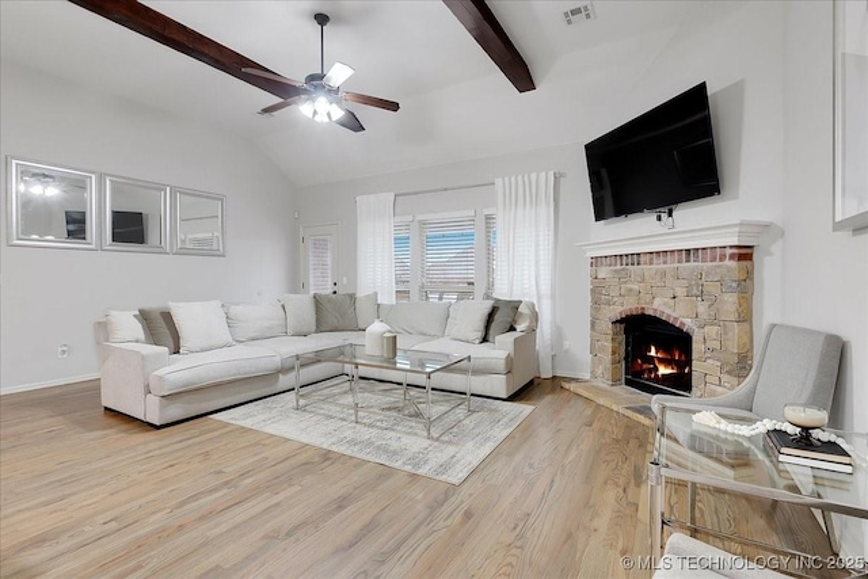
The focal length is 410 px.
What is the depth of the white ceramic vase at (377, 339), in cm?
349.0
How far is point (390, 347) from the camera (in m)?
3.426
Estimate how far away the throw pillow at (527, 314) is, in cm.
437.9
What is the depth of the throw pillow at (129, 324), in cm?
348.8
